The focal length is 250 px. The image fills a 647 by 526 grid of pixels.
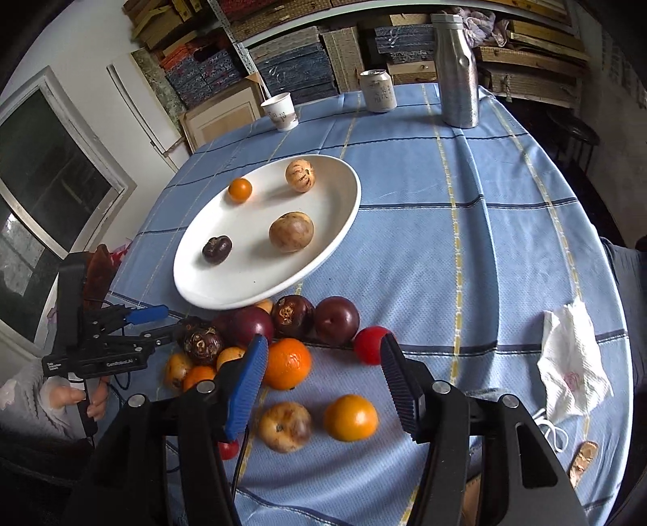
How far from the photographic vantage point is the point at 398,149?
0.33 metres

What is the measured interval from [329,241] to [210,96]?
5.304 feet

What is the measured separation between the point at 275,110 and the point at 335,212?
0.37 m

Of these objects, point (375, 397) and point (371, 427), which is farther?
point (375, 397)

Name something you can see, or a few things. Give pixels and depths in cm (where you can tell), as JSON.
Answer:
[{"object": "blue tablecloth", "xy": [465, 243], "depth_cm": 21.9}, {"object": "white plate", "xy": [324, 243]}, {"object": "red fruit", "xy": [370, 344], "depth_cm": 17.7}, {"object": "orange tangerine", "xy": [288, 363], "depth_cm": 17.9}, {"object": "dark chestnut", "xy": [217, 250], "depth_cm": 28.1}]

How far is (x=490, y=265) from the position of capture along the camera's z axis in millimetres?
191

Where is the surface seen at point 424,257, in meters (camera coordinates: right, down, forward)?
(0.096, -0.017, 0.228)

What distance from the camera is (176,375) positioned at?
205 mm

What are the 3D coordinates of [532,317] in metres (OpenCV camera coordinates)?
(0.181, 0.036, 0.159)

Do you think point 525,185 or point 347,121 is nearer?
point 525,185

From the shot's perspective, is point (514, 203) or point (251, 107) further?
point (251, 107)

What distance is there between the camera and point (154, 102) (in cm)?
102.6

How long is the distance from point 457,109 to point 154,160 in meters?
1.63

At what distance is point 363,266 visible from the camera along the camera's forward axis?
0.25m

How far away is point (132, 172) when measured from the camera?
41.56 inches

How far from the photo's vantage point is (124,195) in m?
1.07

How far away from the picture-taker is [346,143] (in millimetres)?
386

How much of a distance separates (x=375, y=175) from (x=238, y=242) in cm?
20.4
